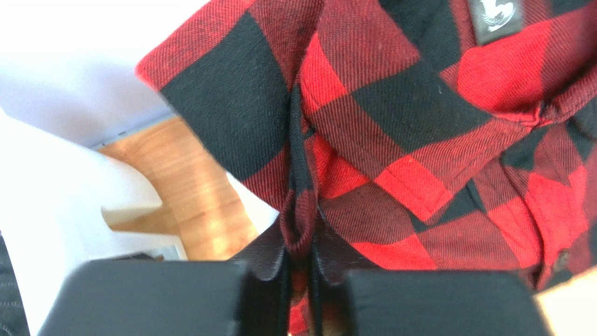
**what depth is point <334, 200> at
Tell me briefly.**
I'd say 5.6 in.

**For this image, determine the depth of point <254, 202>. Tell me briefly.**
10.1 in from the camera.

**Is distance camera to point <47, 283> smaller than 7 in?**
yep

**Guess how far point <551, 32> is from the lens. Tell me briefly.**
I'd estimate 5.0 in.

